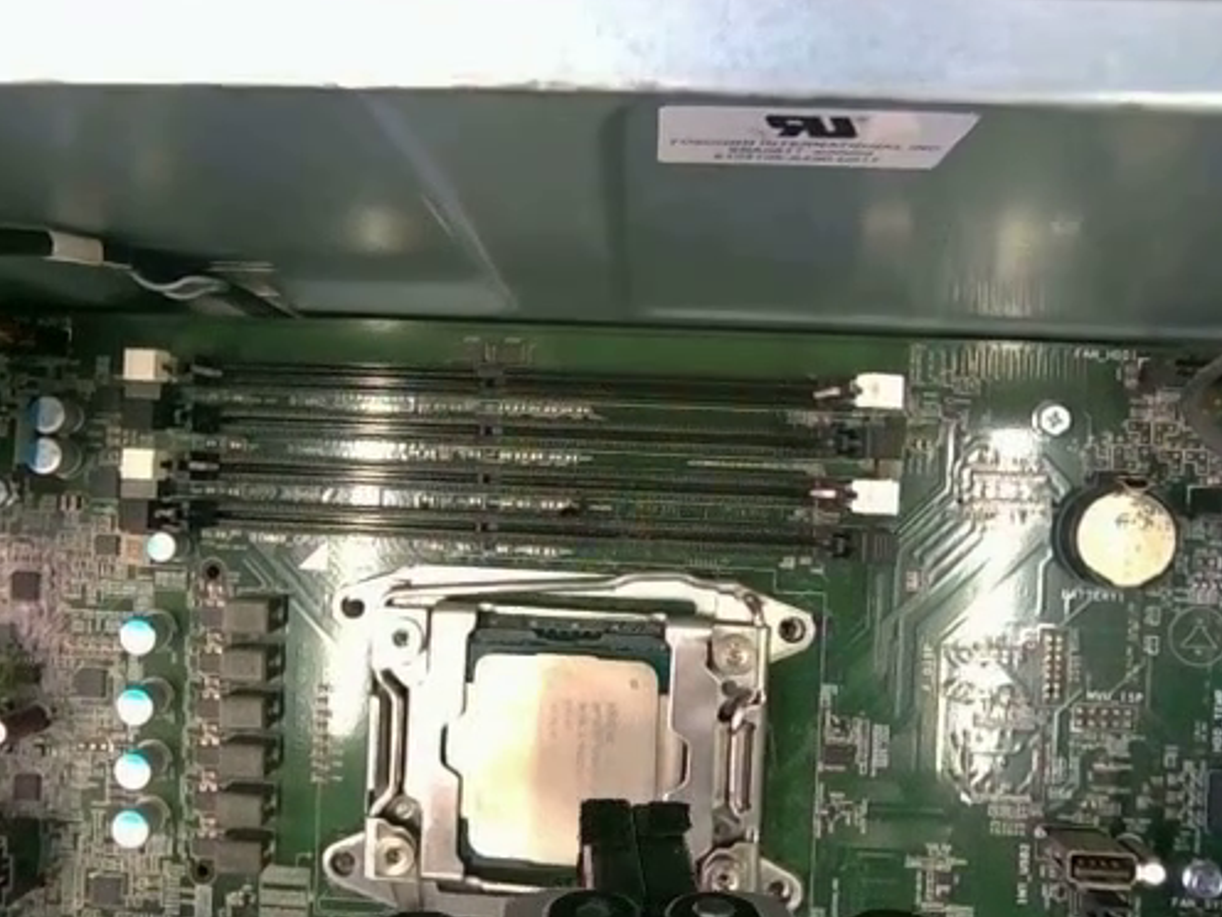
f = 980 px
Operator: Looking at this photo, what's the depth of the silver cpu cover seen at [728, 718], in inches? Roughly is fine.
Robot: Somewhere near 8 in.
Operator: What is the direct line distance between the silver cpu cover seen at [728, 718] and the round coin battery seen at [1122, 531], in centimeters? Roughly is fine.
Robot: Estimated: 9 cm.
